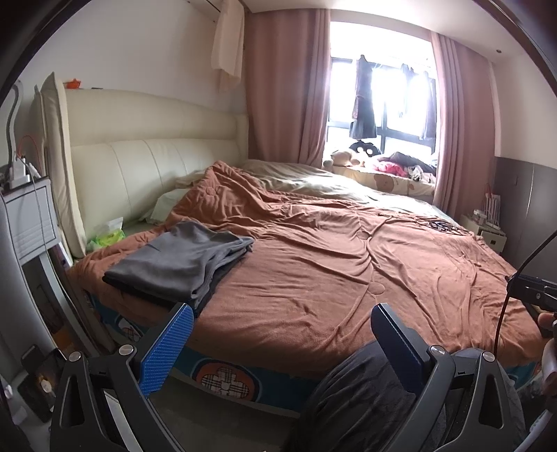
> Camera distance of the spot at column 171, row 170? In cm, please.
98.4cm
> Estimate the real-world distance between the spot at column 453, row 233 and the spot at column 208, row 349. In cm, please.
118.2cm
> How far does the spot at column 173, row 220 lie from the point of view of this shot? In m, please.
0.763m
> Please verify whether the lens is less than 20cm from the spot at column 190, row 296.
No
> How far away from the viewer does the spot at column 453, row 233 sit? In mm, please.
859mm
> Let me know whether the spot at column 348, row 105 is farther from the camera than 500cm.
No
